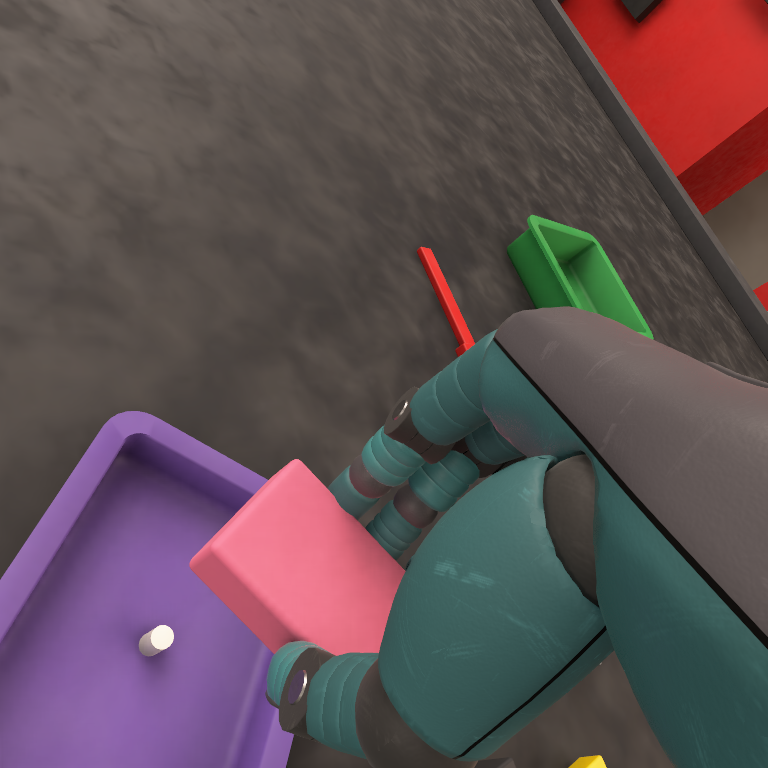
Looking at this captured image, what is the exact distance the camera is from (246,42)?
59.1 centimetres

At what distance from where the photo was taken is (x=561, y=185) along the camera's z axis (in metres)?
0.996

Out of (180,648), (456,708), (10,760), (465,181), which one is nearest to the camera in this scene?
(456,708)

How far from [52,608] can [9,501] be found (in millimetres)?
52

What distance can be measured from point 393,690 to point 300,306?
1.234 feet

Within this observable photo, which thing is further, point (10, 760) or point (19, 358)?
point (19, 358)

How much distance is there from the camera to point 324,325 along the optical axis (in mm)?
454

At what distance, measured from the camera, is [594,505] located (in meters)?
0.076

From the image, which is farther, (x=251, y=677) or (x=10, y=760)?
(x=251, y=677)

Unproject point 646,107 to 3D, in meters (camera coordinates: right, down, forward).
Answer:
(1.510, -1.590, 3.441)

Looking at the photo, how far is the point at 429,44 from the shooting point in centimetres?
93.5

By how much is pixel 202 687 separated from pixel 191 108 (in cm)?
42.5

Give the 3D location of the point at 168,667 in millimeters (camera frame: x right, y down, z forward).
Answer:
(-96, 127, 268)

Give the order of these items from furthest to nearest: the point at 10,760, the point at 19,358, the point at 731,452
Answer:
the point at 19,358 → the point at 10,760 → the point at 731,452

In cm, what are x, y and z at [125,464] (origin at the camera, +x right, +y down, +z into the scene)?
(-13.0, 4.0, 30.1)

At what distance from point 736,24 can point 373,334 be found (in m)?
3.684

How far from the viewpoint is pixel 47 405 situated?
0.296m

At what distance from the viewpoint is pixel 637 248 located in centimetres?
109.2

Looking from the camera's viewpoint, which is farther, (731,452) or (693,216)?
(693,216)

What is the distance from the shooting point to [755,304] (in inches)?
51.20

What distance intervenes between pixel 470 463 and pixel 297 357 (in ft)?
0.861

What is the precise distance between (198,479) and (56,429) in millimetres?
72

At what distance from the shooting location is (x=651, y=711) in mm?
65
